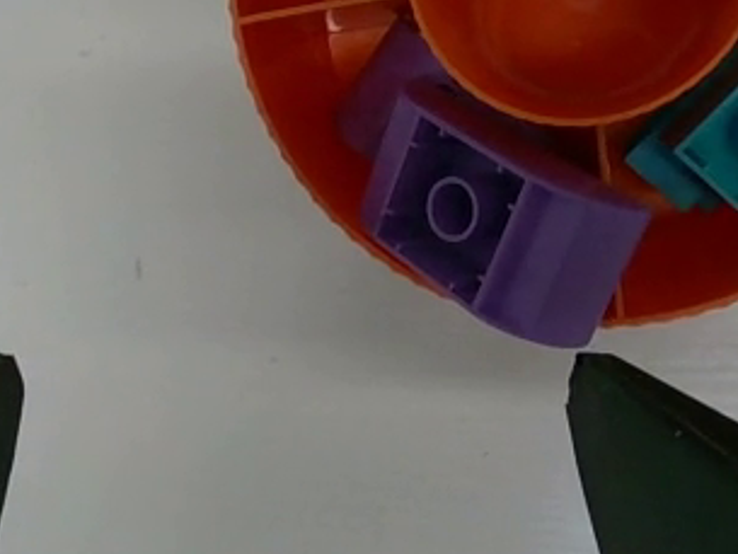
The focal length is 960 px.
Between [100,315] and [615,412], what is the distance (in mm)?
239

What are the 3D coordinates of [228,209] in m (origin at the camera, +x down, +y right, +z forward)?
(-0.023, -0.047, 0.313)

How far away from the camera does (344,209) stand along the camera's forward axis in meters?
0.210

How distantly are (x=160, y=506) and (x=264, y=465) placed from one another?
4.5cm

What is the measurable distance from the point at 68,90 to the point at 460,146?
0.175 m

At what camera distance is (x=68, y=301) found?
334mm

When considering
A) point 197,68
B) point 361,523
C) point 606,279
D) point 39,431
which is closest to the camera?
point 606,279

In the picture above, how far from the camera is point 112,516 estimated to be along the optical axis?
1.141ft

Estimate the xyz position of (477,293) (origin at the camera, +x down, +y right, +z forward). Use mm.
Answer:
(3, 21, 189)

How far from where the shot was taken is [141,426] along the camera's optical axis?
338 millimetres

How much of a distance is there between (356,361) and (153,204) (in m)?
0.087

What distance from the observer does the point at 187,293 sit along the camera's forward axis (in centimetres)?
32.3

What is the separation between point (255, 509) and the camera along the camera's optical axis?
33.4cm

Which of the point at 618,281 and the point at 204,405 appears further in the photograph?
the point at 204,405

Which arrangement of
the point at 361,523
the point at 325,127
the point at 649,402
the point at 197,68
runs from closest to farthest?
the point at 649,402, the point at 325,127, the point at 197,68, the point at 361,523

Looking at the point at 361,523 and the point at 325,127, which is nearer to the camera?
the point at 325,127

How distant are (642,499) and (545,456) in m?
0.189

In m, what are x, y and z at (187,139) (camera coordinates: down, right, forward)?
(-0.046, -0.060, 0.311)

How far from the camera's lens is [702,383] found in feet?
0.958

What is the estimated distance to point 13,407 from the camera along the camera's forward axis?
0.144 metres

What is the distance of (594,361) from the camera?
141 millimetres

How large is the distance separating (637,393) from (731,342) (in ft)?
0.587

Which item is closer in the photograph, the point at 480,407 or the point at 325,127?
the point at 325,127
